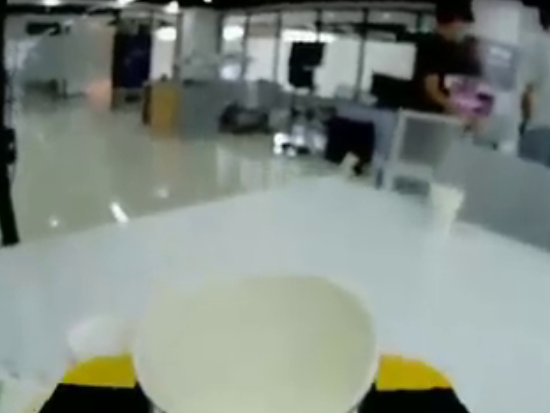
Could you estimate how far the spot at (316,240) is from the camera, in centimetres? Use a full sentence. The spot at (316,240) sits 63 cm from the camera.
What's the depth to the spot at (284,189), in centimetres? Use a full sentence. From the viewpoint of this photo, the spot at (284,189) is 89 cm away.
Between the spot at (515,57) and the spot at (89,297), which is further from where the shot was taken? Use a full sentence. Of the two, the spot at (89,297) and the spot at (515,57), the farther is the spot at (515,57).
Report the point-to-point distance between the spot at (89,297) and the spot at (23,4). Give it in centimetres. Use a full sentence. The distance from the spot at (89,297) to the spot at (23,4) is 602 cm.
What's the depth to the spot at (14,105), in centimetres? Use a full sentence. In camera coordinates, the spot at (14,105) has a depth of 451 cm.
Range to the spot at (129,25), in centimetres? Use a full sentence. Judging by eye, the spot at (129,25) is 472 cm from the camera.
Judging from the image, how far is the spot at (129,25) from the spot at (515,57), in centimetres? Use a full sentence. The spot at (129,25) and the spot at (515,57) are 491 cm apart.
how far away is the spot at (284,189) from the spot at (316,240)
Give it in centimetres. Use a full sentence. distance from the spot at (316,240) to the spot at (284,189) is roughly 28 cm
